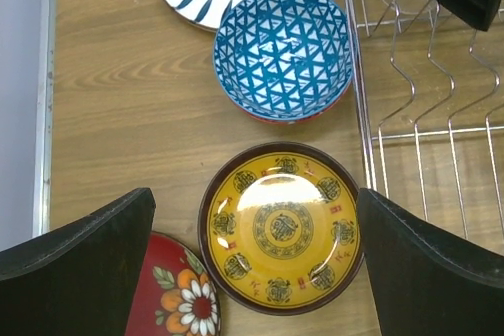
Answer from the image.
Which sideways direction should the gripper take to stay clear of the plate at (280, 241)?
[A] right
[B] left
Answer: B
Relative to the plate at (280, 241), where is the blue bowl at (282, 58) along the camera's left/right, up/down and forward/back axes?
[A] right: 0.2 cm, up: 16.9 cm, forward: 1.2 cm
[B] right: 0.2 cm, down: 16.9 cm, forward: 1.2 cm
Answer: A
